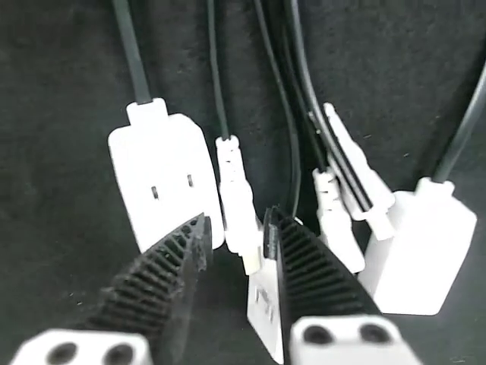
**The small white plug @ <244, 235> is how far from the camera?
A) 12.9 cm
B) 9.1 cm**
A)

**how wide the small white plug @ <244, 235> is (cm)?**
1.1 cm

**What size is the small white plug @ <244, 235> along its longest edge?
A) 18.4 cm
B) 9.9 cm
C) 5.3 cm**
C)

